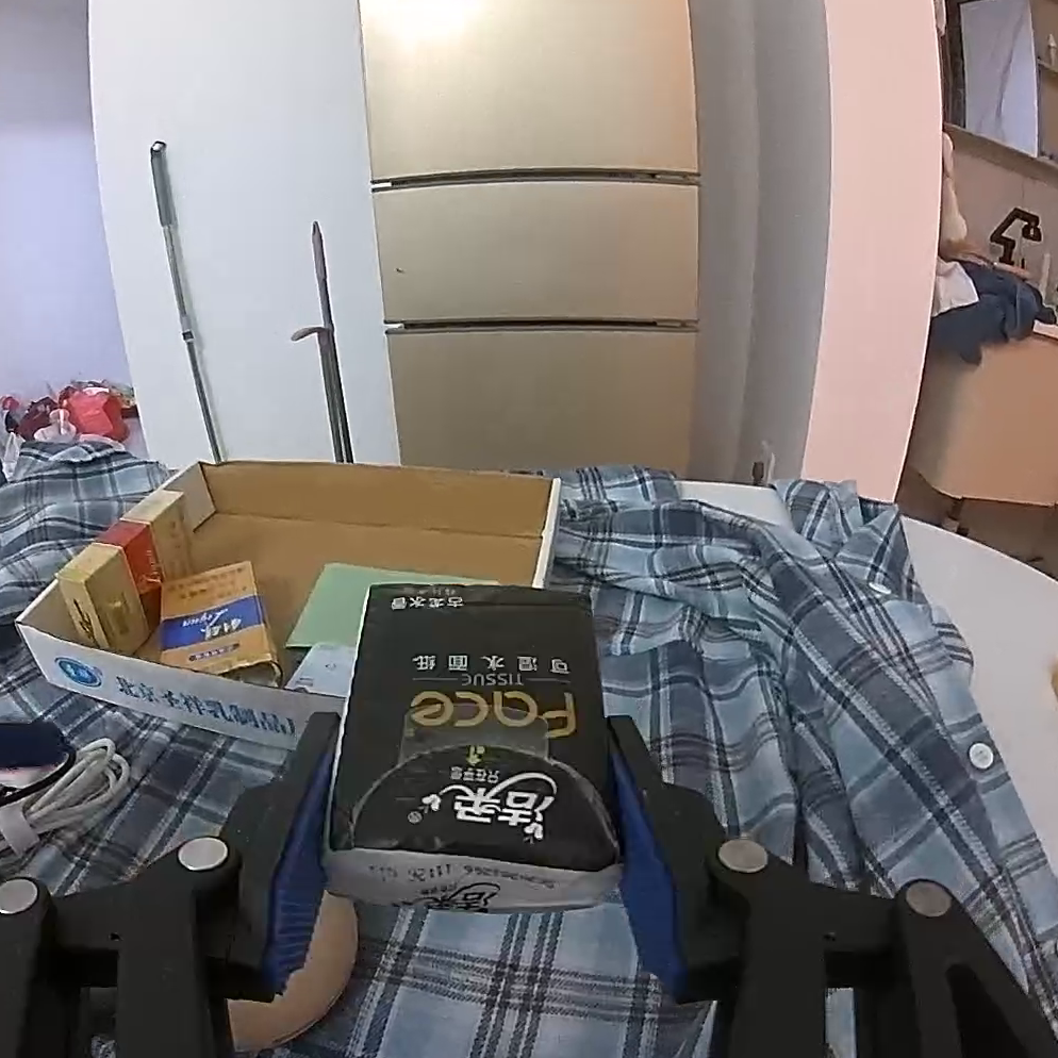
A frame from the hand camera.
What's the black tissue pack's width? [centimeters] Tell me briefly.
Maybe 4.5cm.
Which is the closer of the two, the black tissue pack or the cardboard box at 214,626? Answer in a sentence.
The black tissue pack is closer to the camera.
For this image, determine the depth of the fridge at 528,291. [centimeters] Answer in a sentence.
The camera is 99.3cm from the fridge at 528,291.
